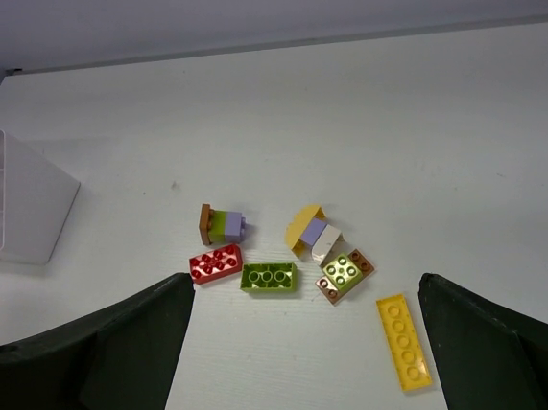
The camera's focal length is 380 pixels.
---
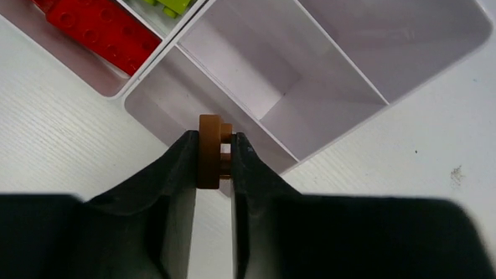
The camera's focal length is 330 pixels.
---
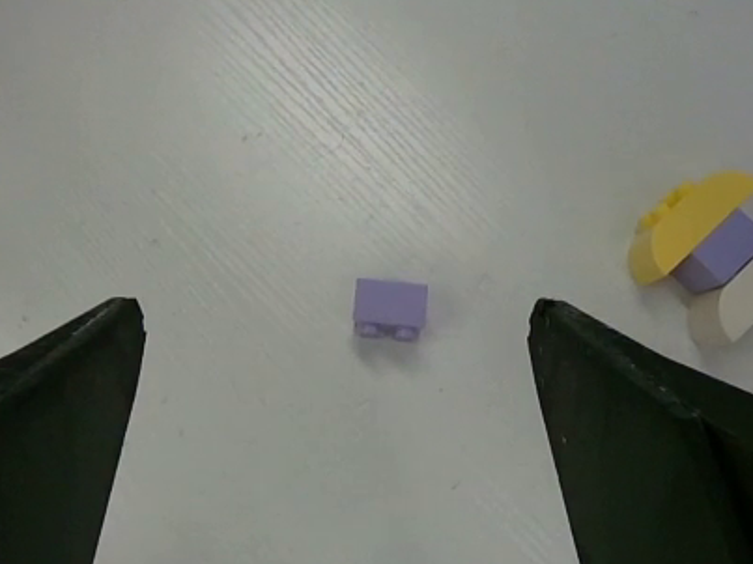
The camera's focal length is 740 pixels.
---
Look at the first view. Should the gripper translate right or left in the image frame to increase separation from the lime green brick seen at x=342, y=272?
left
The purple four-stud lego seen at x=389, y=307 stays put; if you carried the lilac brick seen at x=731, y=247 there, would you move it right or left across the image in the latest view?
left
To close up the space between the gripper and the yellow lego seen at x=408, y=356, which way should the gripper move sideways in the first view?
right
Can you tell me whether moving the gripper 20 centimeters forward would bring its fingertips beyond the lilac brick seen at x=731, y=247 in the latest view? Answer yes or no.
yes
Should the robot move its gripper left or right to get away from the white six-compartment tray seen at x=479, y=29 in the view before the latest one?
left
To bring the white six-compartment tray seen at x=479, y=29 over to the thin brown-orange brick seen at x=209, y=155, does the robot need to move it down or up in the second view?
down
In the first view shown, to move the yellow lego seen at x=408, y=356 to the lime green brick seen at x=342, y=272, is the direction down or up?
up
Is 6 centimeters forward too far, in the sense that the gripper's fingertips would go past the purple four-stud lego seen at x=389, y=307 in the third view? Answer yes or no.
no
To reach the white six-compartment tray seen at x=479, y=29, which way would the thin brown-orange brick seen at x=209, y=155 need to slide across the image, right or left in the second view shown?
right
